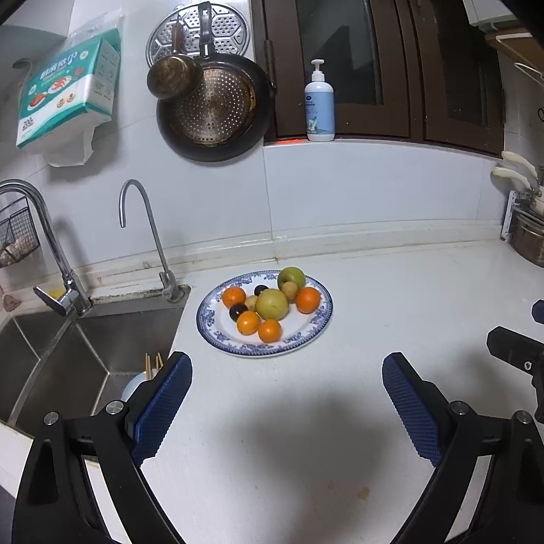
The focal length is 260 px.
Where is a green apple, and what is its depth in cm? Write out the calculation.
Pixel: (293, 274)
Endpoints: (278, 277), (305, 278)
Apparent size = √((305 − 278)² + (278 − 277)²) = 27 px
Real size ≈ 4.6 cm
Distance from the camera = focal length × real size ÷ apparent size = 260 × 4.6 ÷ 27 = 44.3 cm
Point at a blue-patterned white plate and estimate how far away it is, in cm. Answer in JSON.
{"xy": [216, 325], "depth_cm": 38.4}
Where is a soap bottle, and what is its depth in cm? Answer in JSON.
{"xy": [319, 93], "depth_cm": 40.3}
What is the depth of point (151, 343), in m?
0.511
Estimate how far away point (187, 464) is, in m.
0.205
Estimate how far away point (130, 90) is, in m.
0.337
